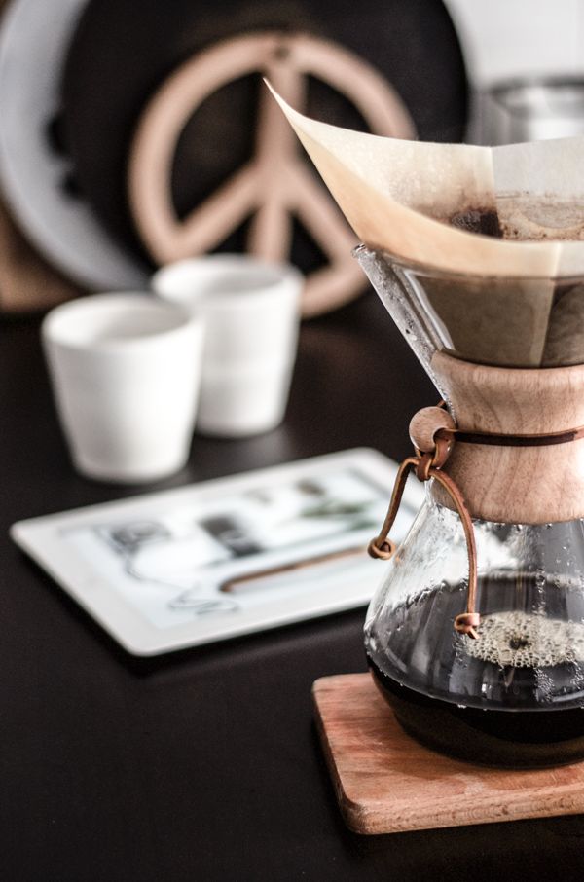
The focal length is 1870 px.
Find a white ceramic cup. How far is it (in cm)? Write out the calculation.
Pixel: (126, 383)
Edges: (112, 293), (141, 480)
Size in the image = √((141 − 112)² + (480 − 293)²) = 189 px
Actual size ≈ 11.5 cm
Distance = focal length × actual size / size in the image = 1870 × 11.5 / 189 = 113.8 cm
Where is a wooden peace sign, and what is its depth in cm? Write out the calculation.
Pixel: (269, 163)
Edges: (165, 262), (335, 44)
Size in the image = √((335 − 165)² + (262 − 44)²) = 276 px
Actual size ≈ 20.7 cm
Distance = focal length × actual size / size in the image = 1870 × 20.7 / 276 = 140.2 cm
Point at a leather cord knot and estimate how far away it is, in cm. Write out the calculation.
Pixel: (425, 469)
Edges: (419, 411), (456, 631)
Size in the image = √((456 − 419)² + (631 − 411)²) = 223 px
Actual size ≈ 9.5 cm
Distance = focal length × actual size / size in the image = 1870 × 9.5 / 223 = 79.7 cm
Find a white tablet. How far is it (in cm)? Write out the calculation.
Pixel: (224, 551)
Edges: (57, 580), (414, 513)
Size in the image = √((414 − 57)² + (580 − 513)²) = 363 px
Actual size ≈ 20.0 cm
Distance = focal length × actual size / size in the image = 1870 × 20.0 / 363 = 103.0 cm
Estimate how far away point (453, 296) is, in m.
0.766
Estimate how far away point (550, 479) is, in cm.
79.5
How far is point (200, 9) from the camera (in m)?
1.378
